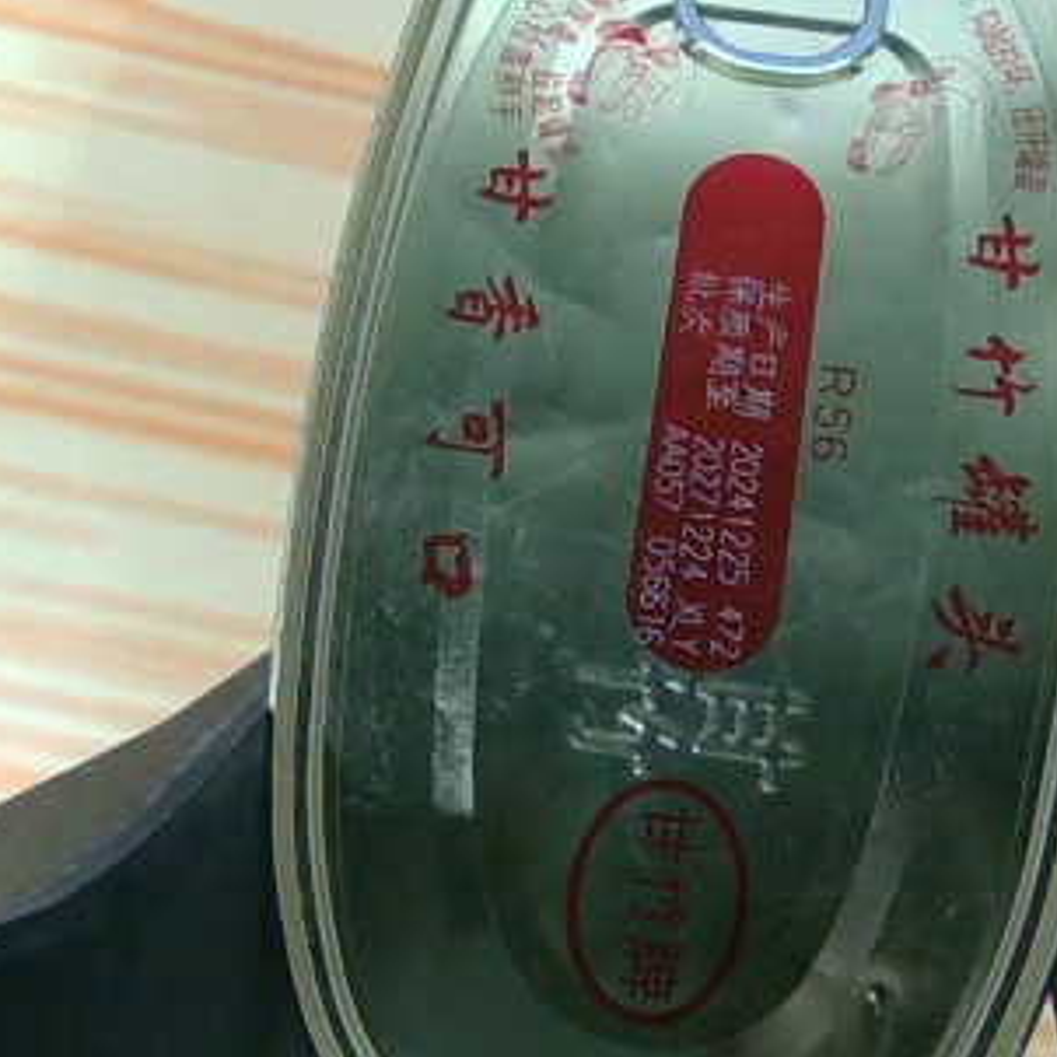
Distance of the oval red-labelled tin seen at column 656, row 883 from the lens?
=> Roughly 110 mm from the viewpoint.
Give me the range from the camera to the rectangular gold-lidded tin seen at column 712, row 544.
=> Roughly 116 mm.
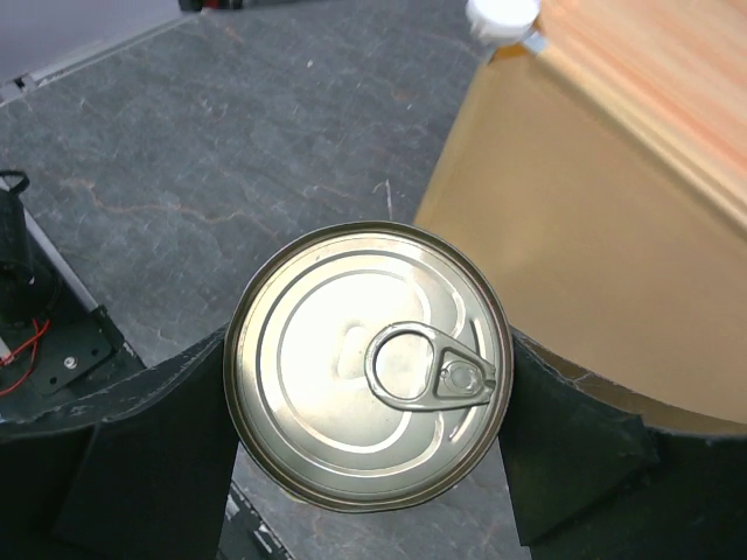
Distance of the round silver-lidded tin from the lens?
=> Roughly 114 mm from the viewpoint.
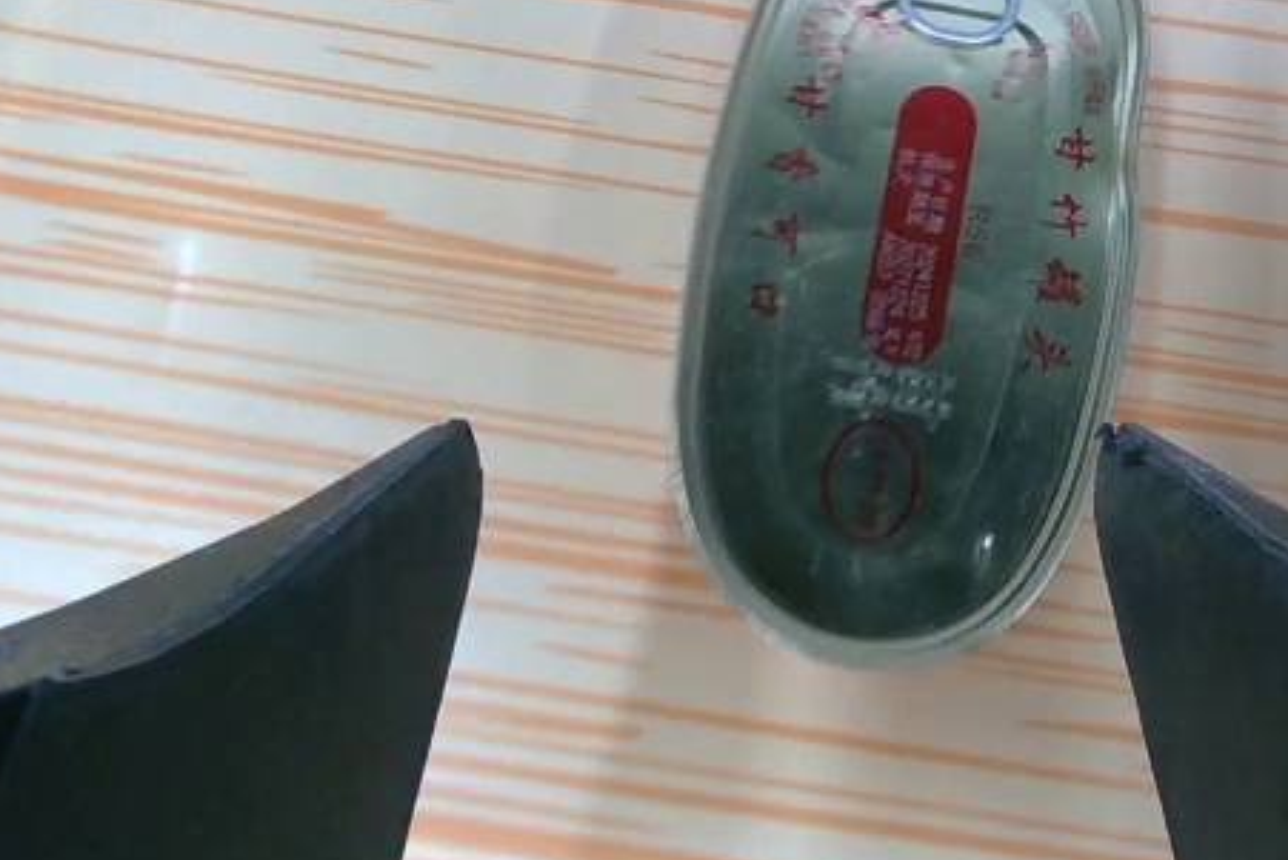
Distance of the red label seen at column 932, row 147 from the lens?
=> Roughly 191 mm from the viewpoint.
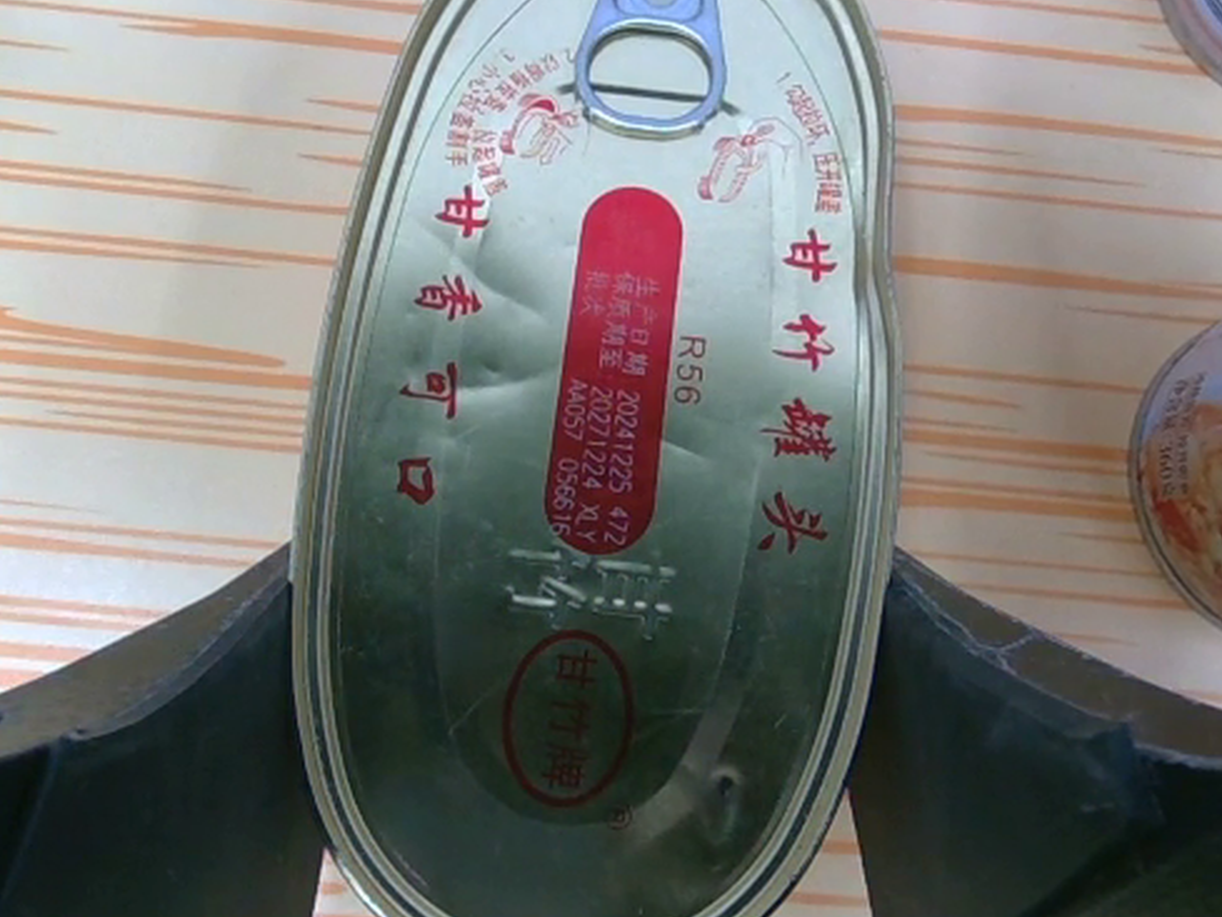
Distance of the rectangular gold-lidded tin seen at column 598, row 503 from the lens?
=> Roughly 115 mm from the viewpoint.
